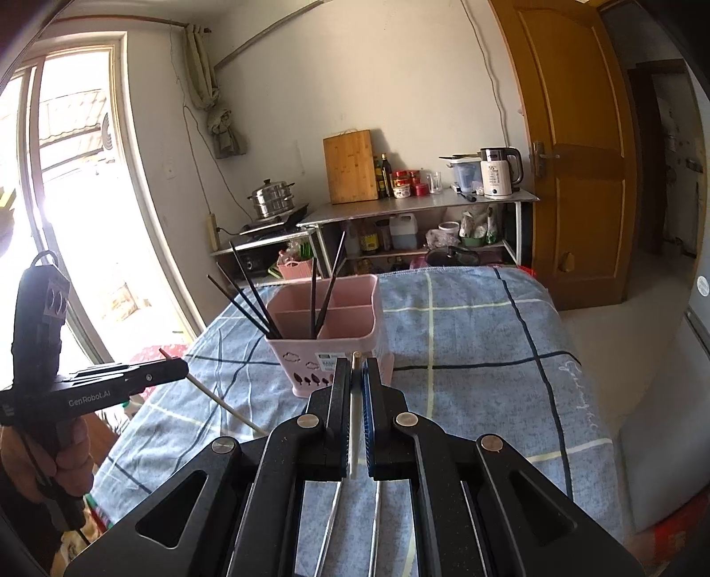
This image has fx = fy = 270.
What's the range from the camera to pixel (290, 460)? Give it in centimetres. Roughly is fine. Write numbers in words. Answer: Six centimetres
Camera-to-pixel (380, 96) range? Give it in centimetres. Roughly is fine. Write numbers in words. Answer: One hundred thirty centimetres
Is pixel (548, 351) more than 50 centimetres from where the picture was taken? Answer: No
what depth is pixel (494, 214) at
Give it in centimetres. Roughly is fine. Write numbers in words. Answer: One hundred thirty-nine centimetres
